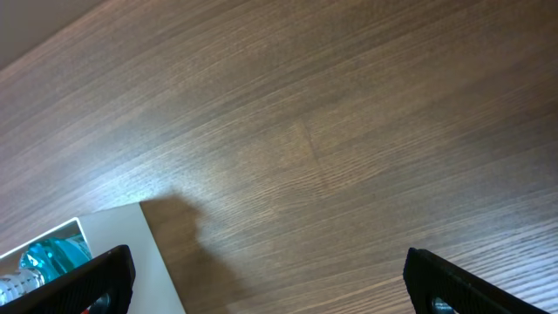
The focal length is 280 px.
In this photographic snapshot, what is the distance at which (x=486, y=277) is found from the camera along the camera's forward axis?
0.32 meters

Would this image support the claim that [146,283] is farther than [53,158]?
No

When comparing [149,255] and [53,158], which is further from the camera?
[53,158]

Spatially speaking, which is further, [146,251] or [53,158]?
[53,158]

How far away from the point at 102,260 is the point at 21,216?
510mm

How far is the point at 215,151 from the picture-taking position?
37.8 cm

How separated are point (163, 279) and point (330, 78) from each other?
34.0 centimetres

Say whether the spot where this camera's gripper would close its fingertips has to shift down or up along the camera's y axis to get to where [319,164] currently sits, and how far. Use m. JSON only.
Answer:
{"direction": "up", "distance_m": 0.024}

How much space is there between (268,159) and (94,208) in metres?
0.27

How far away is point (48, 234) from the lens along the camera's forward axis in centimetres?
30.8

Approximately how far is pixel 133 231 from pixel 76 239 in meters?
0.06

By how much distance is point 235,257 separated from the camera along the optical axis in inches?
14.61

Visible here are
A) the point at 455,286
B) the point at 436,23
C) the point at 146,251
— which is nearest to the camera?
the point at 455,286

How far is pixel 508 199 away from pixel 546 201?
3.5 centimetres

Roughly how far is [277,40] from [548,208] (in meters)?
0.36

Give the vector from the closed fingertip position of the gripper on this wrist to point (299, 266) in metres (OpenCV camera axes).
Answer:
(0.029, 0.104, 0.260)

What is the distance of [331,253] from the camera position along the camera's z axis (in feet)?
1.14

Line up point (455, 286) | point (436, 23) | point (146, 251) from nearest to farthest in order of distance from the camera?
1. point (455, 286)
2. point (436, 23)
3. point (146, 251)

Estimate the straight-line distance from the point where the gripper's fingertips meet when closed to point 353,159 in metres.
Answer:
0.27

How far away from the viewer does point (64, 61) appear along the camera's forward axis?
426 mm

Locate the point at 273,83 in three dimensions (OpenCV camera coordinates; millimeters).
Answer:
(-4, -93, 364)

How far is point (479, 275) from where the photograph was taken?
0.32 m

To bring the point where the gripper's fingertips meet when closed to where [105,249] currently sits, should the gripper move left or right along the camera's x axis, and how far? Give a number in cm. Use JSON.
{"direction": "left", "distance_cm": 19.0}

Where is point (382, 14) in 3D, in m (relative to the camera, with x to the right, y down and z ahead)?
(0.128, -0.171, 0.339)

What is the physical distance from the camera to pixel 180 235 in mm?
386

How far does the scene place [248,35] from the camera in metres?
0.37

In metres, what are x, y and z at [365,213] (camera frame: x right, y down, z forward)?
(0.107, 0.069, 0.340)
